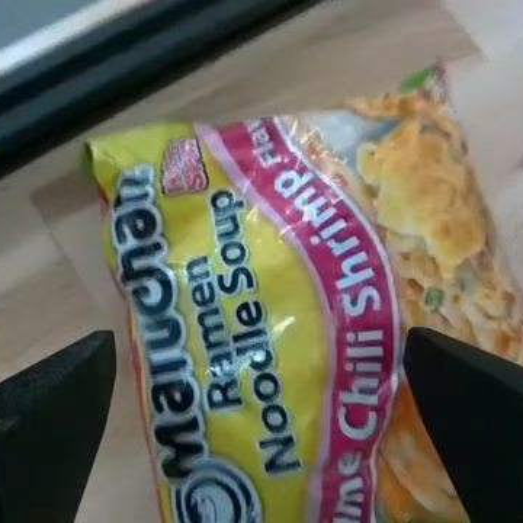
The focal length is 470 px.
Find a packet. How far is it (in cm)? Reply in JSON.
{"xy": [299, 231], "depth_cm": 11.2}
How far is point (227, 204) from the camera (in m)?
0.114
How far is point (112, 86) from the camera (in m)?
0.147
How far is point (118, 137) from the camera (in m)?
0.124
